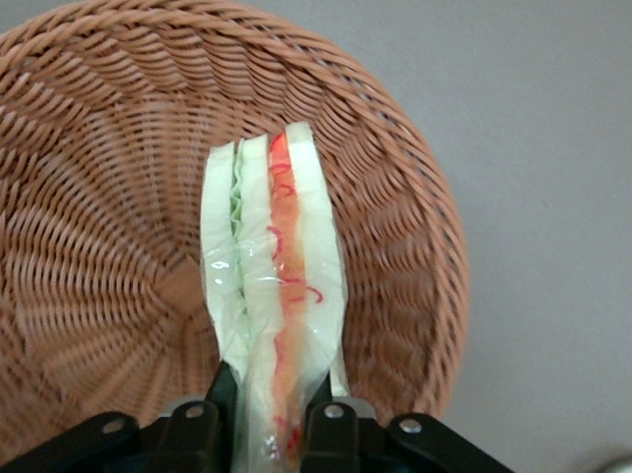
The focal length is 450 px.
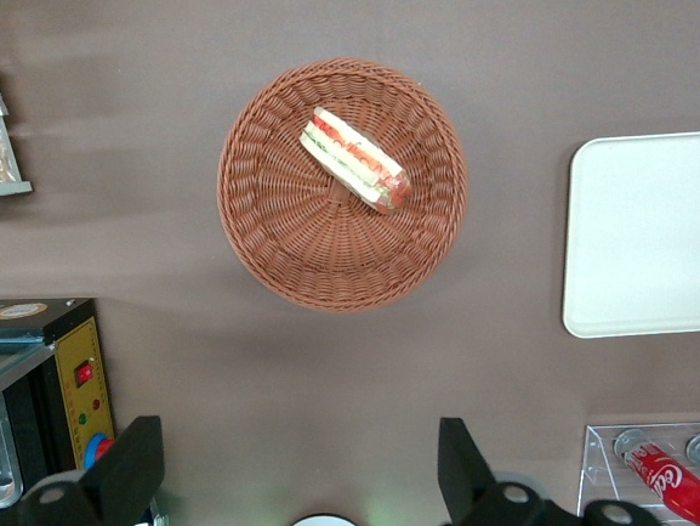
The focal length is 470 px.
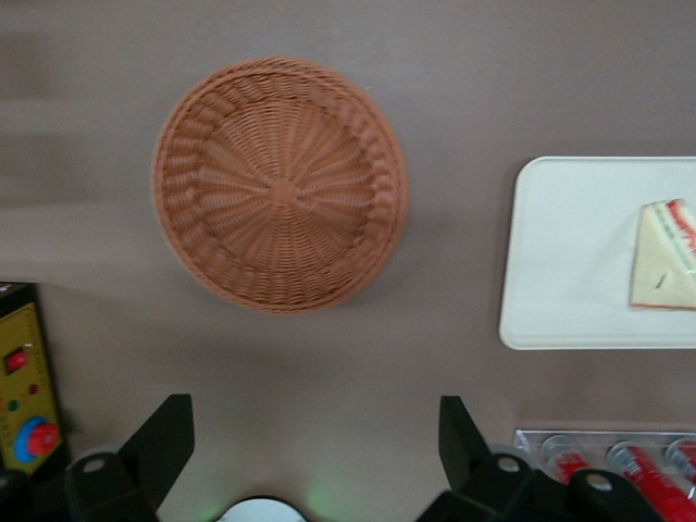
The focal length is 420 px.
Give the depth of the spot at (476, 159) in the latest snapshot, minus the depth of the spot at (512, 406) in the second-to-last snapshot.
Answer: -0.155 m.
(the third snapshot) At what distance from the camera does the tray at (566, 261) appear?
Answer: 0.563 m.
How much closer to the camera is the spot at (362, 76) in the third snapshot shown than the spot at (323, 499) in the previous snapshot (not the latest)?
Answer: 0.215 m.
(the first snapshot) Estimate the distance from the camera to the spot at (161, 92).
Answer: 0.246 m.
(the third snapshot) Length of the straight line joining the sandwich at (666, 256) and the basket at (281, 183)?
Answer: 0.516 m.
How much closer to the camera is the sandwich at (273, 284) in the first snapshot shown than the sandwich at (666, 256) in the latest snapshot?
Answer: 0.415 m.
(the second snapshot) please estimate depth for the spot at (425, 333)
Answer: 0.653 m.
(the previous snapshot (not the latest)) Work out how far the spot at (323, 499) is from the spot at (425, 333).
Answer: 0.308 m.
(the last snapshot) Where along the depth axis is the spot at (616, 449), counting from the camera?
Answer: 0.640 m.
